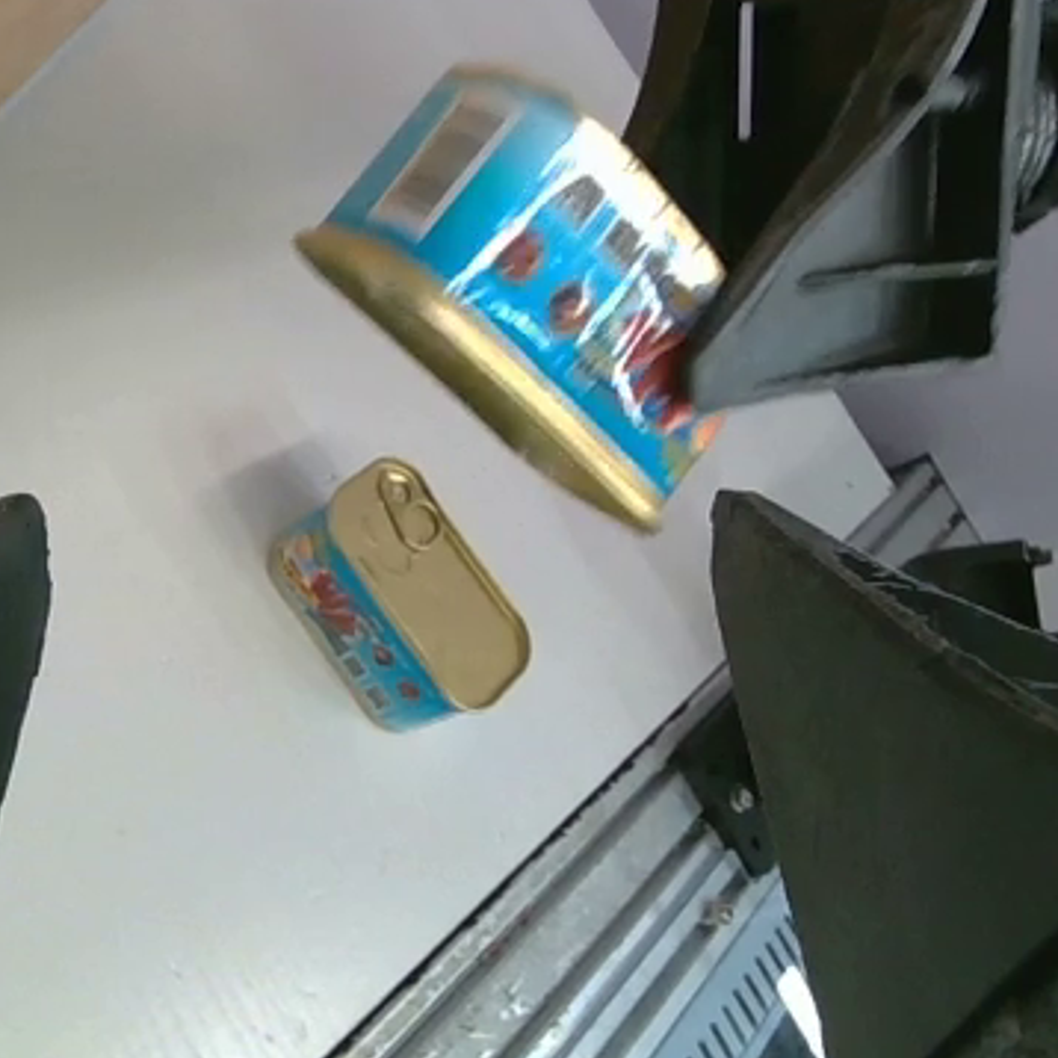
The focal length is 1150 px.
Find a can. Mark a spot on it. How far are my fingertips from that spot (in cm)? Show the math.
Where the fingertips would meet: pixel (375, 527), depth ≈ 14.9 cm
Can: pixel (379, 574), depth ≈ 43.1 cm
Forward = object depth − fingertip depth = 43.1 − 14.9 = 28.2 cm
Right of the fingertips ≈ -0.3 cm
Down from the fingertips ≈ 5.3 cm
Straight-line distance = √(forward² + right² + down²) = √(28.2² + (-0.3)² + 5.3²) = 28.7 cm
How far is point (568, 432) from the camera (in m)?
0.225
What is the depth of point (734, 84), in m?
0.300
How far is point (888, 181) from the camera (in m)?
0.244
